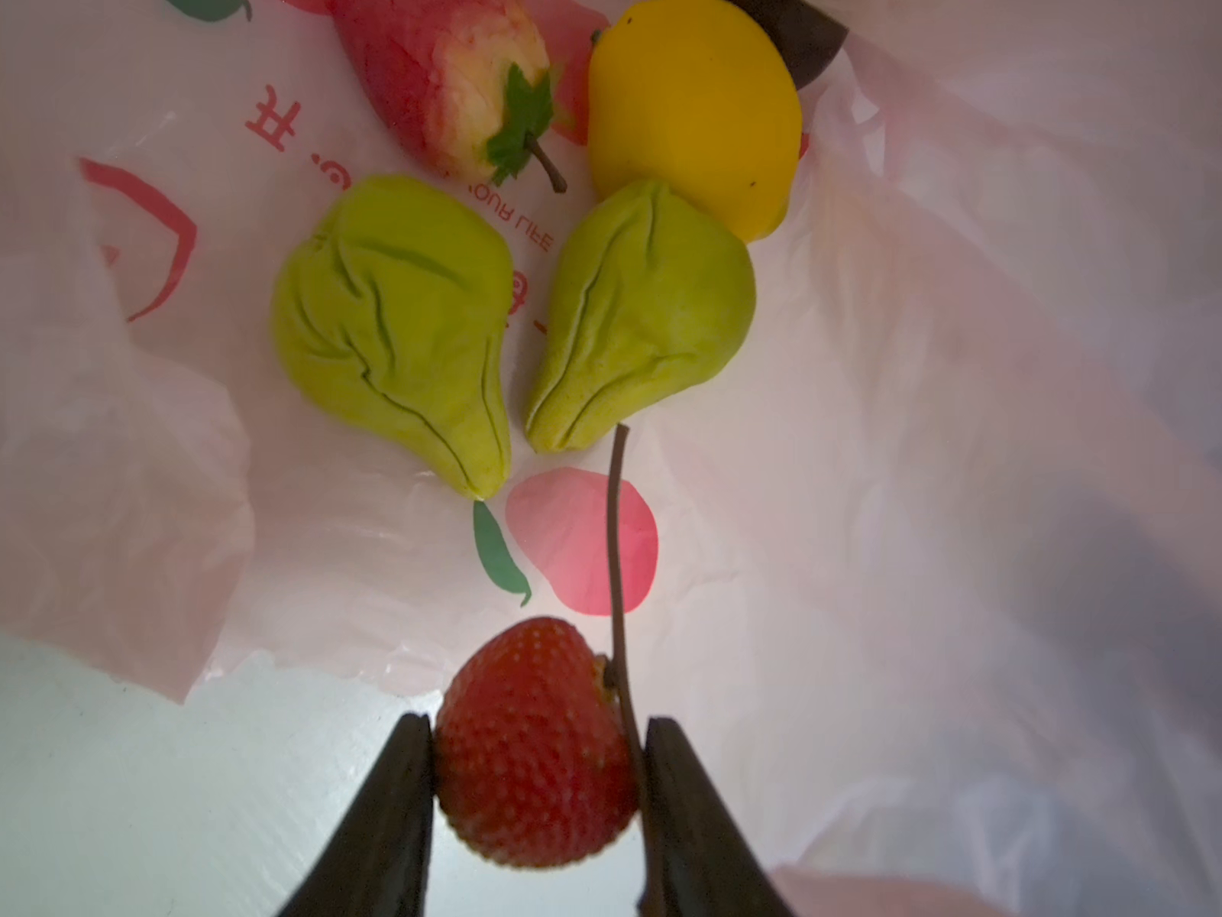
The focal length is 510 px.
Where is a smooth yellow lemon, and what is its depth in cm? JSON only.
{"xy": [691, 104], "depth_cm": 16.8}
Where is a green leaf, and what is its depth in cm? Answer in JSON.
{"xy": [520, 117], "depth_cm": 15.7}
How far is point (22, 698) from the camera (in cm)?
14.1
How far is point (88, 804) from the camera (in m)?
0.147
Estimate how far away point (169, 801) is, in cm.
15.4
